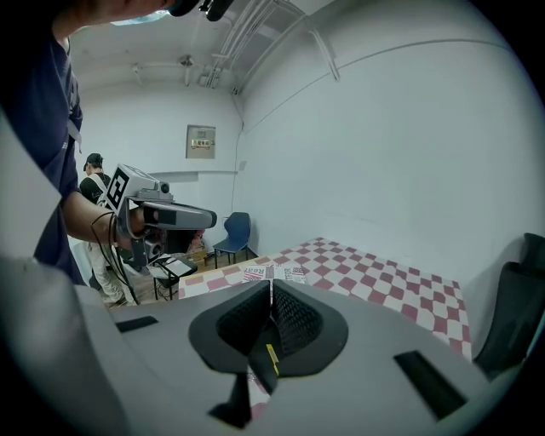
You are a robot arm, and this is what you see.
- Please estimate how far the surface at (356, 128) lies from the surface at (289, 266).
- 95.4 cm
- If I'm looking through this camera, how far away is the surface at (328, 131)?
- 82.9 cm
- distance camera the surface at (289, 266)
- 57.5 cm
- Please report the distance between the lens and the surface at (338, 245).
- 85.8 cm
